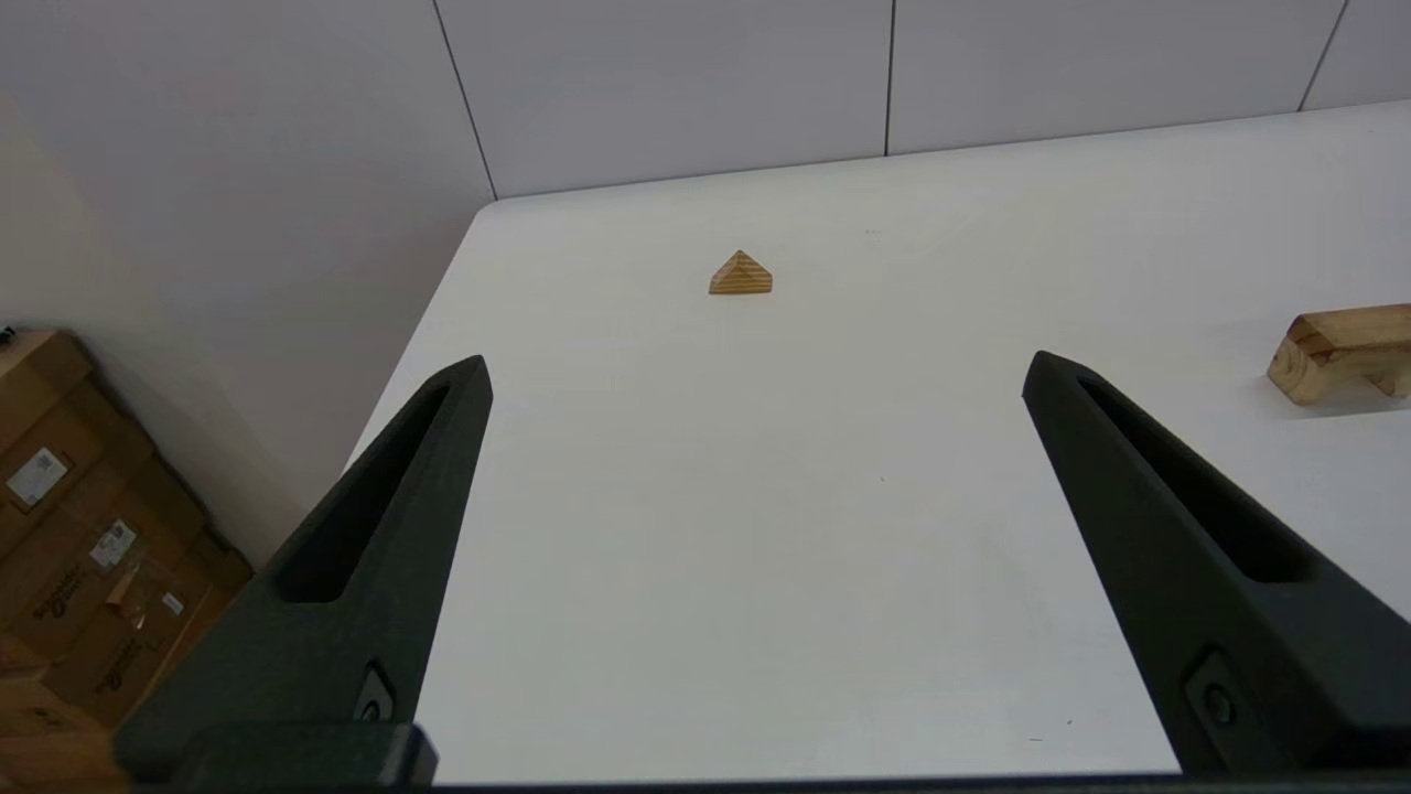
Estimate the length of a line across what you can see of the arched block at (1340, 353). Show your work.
Actual span ≈ 4.2 cm
Edge pixels: (1337, 309), (1343, 386)
Apparent span = sqrt((1343 - 1337)^2 + (386 - 309)^2) = 77 px
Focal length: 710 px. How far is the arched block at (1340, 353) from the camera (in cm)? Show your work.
Depth = focal length * actual span / apparent span = 710 * 4.2 / 77 = 38.7 cm
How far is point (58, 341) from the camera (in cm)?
88.7
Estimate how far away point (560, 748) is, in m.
0.297
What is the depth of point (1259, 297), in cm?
47.8
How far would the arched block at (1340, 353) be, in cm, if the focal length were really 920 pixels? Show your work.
Depth = focal length * actual span / apparent span = 920 * 4.2 / 77 = 50.2 cm
